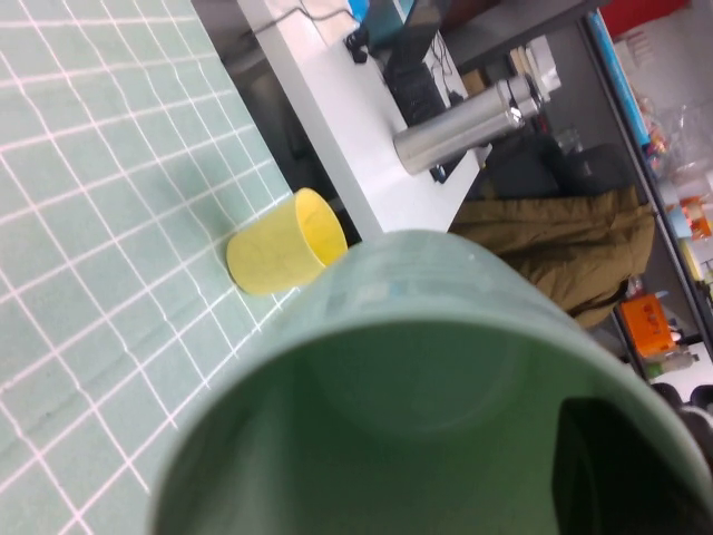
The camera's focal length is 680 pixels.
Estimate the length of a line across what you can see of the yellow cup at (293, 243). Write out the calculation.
Actual size ≈ 10.3 cm
Opposite edges: (236, 282), (336, 215)
Size in the image = √((336 - 236)² + (282 - 215)²) = 120 px
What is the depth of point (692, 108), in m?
2.327
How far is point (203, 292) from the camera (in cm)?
52.3
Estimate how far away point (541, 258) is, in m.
1.661
